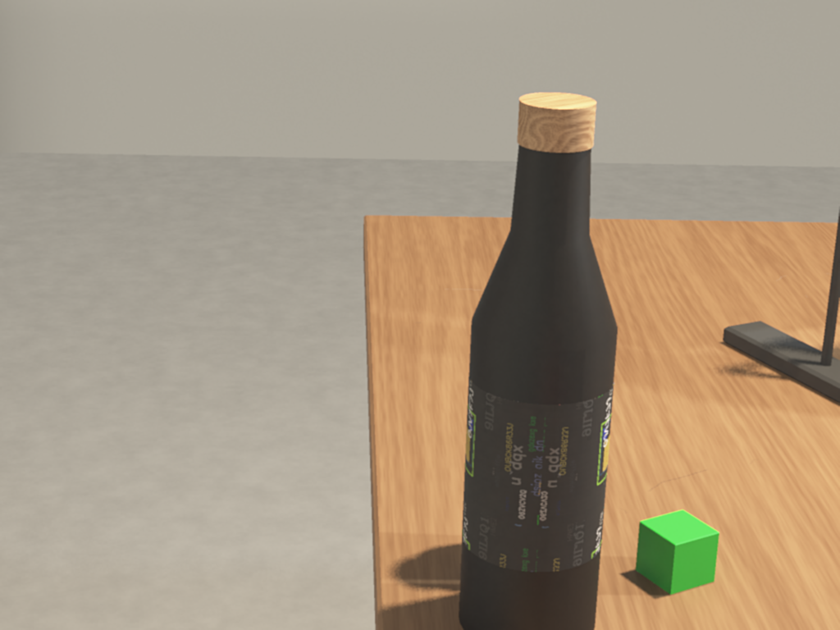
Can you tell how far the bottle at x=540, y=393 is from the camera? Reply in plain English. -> The estimated depth of the bottle at x=540, y=393 from the camera is 0.63 m.
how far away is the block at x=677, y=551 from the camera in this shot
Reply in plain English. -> From where the picture was taken, the block at x=677, y=551 is about 0.71 m away.
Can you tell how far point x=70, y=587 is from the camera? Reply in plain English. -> The estimated depth of point x=70, y=587 from the camera is 2.52 m.
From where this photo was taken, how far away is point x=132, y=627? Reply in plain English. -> The picture puts point x=132, y=627 at a depth of 2.42 m.
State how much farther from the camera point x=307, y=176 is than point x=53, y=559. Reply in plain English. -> The additional distance from the camera to point x=307, y=176, beyond point x=53, y=559, is 2.31 m.
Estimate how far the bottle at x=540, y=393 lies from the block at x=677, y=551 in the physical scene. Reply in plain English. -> As the crow flies, the block at x=677, y=551 to the bottle at x=540, y=393 is 0.13 m.
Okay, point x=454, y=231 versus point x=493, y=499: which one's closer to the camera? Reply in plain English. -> Of point x=493, y=499 and point x=454, y=231, the one nearer the lens is point x=493, y=499.
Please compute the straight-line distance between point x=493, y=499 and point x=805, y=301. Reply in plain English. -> The distance of point x=493, y=499 from point x=805, y=301 is about 0.53 m.
